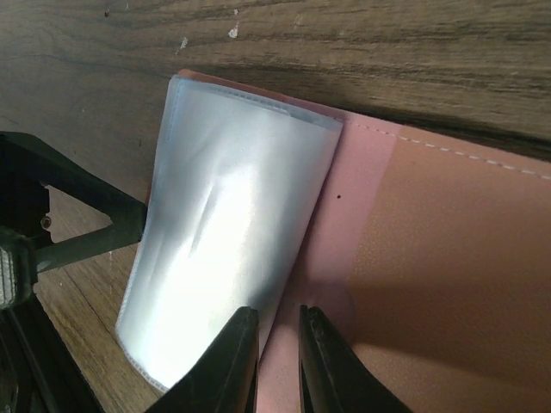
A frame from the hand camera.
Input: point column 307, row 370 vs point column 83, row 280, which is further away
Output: point column 83, row 280
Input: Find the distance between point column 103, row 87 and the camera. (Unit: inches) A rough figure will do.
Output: about 8 inches
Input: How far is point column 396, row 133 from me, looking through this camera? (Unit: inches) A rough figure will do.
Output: about 3 inches
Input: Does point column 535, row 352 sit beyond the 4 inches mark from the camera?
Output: no
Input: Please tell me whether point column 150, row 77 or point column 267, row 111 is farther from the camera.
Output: point column 150, row 77
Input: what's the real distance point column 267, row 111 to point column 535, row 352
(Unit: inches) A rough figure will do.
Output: about 3 inches
